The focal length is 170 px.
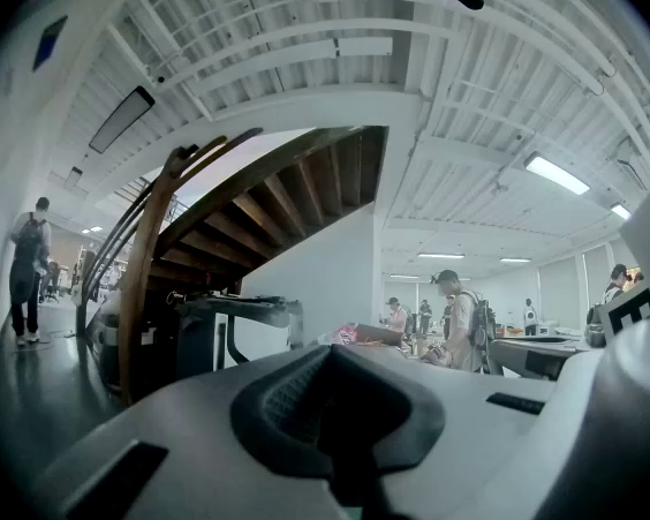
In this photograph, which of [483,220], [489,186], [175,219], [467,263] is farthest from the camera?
[467,263]

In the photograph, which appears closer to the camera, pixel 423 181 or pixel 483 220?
pixel 423 181

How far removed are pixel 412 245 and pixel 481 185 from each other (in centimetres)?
251.6

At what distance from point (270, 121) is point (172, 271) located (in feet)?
6.16

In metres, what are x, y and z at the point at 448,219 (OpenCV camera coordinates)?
(2.500, -0.819, 3.047)

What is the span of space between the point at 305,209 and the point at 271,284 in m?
1.20

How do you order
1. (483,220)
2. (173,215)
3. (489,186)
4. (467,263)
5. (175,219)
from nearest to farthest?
1. (175,219)
2. (173,215)
3. (489,186)
4. (483,220)
5. (467,263)

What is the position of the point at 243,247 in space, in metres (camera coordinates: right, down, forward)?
(-1.025, -0.159, 2.111)

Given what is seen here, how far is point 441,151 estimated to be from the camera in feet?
4.53

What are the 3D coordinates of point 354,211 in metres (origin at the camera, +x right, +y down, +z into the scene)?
(0.439, -0.730, 2.559)

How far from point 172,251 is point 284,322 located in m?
1.35

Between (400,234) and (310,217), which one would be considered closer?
(310,217)

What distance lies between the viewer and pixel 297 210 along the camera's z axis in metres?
2.13

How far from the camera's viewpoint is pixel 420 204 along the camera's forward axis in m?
2.73

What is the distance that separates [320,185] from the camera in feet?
6.06

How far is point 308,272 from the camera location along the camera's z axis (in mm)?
2483

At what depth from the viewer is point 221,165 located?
1.37 meters

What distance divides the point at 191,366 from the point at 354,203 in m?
2.54

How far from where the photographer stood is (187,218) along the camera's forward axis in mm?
1276

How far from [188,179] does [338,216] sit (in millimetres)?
1906

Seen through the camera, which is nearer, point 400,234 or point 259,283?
point 259,283

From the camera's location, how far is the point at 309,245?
8.354 ft

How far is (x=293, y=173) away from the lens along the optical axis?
1.45 meters
